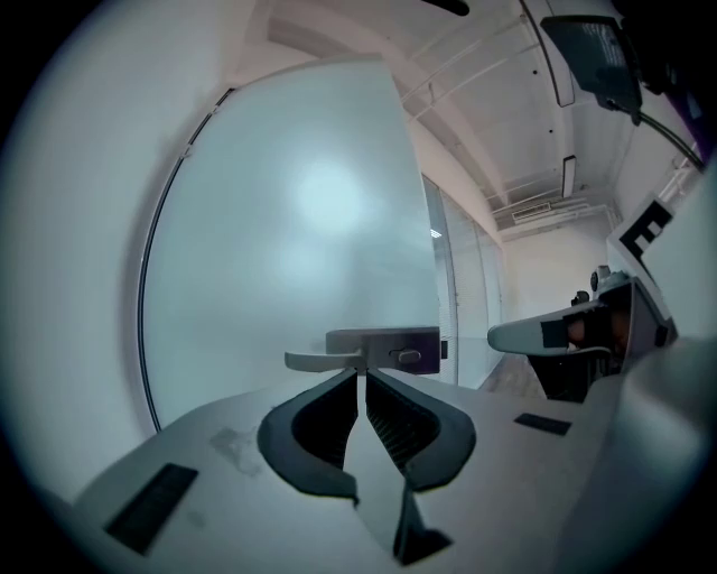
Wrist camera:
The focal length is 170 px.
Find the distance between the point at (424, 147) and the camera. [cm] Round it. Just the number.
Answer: 164
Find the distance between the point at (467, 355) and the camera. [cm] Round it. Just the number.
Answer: 155
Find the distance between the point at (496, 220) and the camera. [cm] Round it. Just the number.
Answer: 344
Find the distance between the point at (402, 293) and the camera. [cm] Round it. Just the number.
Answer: 26
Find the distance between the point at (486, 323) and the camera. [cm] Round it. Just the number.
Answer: 202
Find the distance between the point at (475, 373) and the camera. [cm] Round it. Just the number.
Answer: 166
